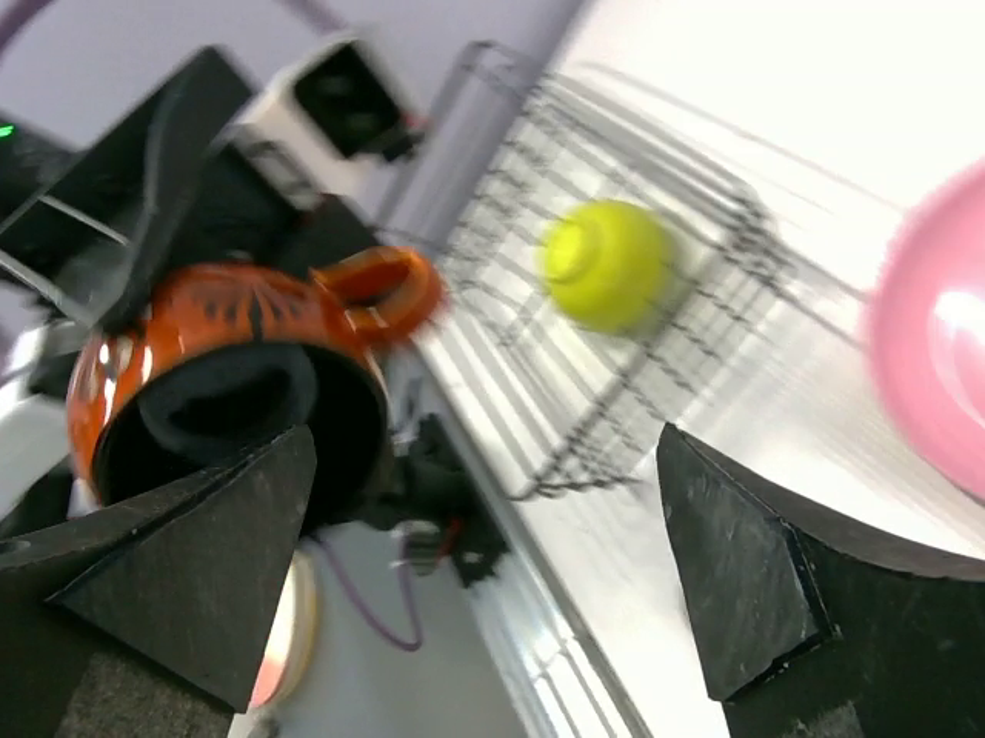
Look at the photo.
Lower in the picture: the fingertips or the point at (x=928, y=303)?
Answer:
the fingertips
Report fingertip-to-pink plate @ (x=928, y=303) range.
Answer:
~31.7 cm
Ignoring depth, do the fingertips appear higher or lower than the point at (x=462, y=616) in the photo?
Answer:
higher
